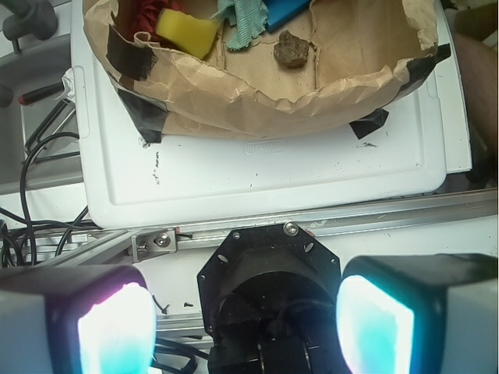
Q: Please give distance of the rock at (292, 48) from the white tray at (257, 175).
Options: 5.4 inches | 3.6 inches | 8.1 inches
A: 5.4 inches
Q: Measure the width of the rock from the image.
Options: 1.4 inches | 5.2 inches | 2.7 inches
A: 1.4 inches
